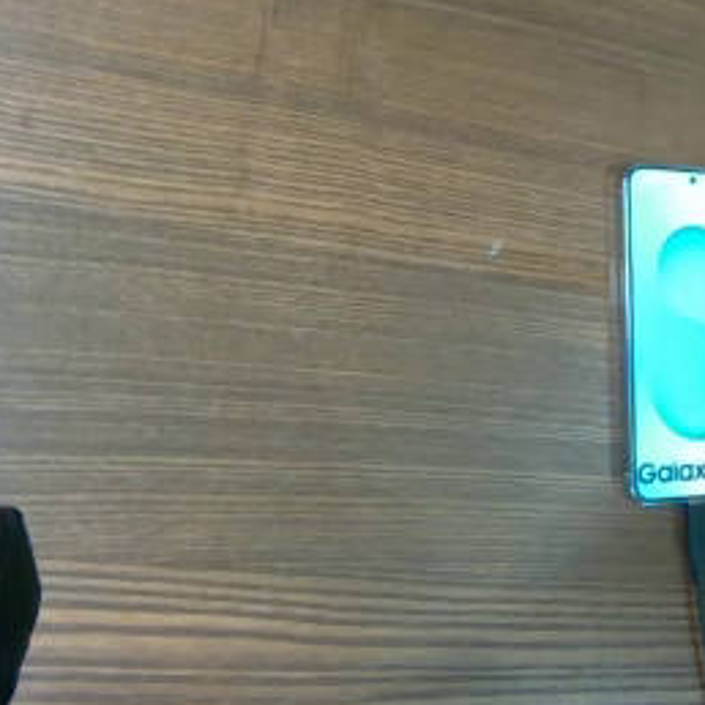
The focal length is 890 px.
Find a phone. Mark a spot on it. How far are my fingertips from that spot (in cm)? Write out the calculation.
Where the fingertips would meet: at (462, 555), depth ≈ 9.5 cm
Phone: at (692, 209), depth ≈ 39.8 cm
Ahead = object depth − fingertip depth = 39.8 − 9.5 = 30.3 cm
Right of the fingertips ≈ 10.0 cm
Down from the fingertips ≈ -4.9 cm
Total distance = √(ahead² + right² + down²) = √(30.3² + 10.0² + (-4.9)²) = 32.3 cm
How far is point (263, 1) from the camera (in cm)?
34.5
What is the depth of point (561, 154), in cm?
38.7
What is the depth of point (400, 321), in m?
0.350
